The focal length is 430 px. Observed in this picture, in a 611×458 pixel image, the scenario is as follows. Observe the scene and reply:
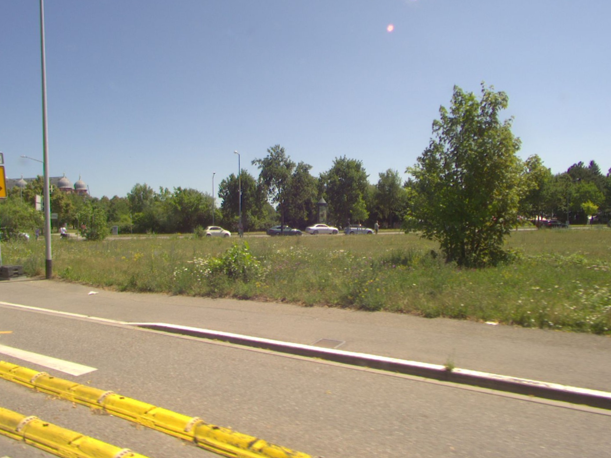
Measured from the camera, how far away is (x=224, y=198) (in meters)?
76.4

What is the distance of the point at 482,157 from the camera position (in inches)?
479

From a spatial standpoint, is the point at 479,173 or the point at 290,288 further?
the point at 479,173

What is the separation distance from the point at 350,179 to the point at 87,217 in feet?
162

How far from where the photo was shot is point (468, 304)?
22.0ft

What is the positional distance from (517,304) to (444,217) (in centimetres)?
584

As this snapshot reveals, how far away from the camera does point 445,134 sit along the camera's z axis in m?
12.9

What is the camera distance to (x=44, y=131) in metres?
11.6

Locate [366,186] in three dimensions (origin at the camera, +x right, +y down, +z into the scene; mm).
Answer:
(11041, -7477, 78651)

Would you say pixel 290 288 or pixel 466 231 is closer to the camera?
pixel 290 288

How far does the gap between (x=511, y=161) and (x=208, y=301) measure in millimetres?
8560

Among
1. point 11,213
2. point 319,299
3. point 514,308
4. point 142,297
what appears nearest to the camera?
point 514,308

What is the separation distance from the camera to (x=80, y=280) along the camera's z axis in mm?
11187

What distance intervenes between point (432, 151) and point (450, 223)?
229cm

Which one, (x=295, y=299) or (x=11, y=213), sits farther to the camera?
(x=11, y=213)

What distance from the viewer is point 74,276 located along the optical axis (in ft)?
37.3

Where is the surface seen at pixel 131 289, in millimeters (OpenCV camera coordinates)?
(-4116, 1382, 10036)

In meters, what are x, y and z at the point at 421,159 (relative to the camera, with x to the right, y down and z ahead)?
(3.53, -2.05, 13.25)

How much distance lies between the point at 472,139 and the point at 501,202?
202cm

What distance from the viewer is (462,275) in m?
9.11

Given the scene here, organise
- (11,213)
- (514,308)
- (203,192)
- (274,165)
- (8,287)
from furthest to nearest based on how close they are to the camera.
(203,192) > (274,165) > (11,213) > (8,287) > (514,308)

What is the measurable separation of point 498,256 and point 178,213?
213 ft

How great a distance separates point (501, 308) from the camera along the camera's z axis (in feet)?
22.0
